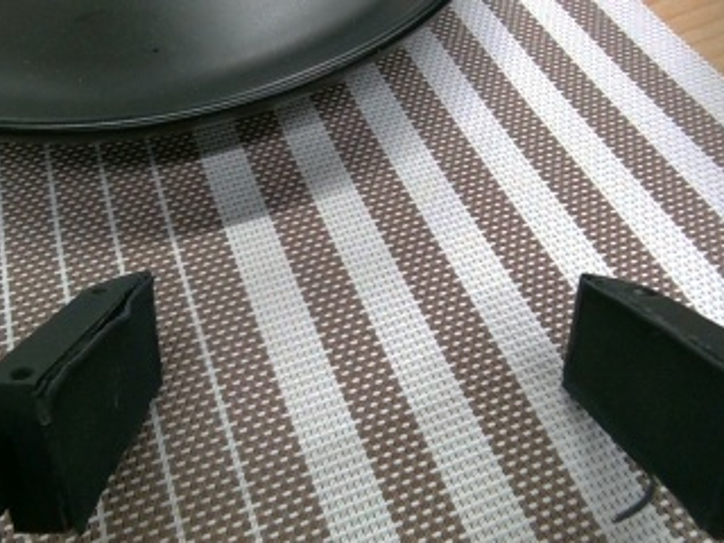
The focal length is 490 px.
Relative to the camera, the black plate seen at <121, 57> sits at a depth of 128 mm.
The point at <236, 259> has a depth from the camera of 111 mm.
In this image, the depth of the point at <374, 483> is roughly 91 mm.
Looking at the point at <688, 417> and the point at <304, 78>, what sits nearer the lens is the point at <688, 417>.
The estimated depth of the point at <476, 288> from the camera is 112 mm.
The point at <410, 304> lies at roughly 109 mm from the camera.
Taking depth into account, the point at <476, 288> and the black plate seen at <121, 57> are 111 mm apart.
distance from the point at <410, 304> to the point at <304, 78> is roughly 53 mm
